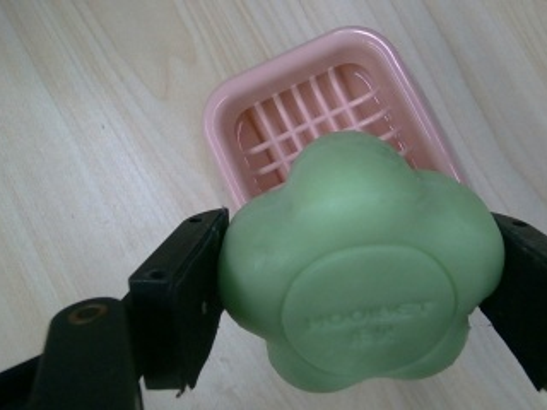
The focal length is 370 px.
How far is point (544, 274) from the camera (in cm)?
7.0
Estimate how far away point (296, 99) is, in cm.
15.9
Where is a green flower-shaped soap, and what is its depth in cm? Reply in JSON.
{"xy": [359, 275], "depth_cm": 6.8}
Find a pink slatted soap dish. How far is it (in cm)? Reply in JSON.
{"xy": [329, 106], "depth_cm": 16.2}
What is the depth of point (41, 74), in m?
0.184
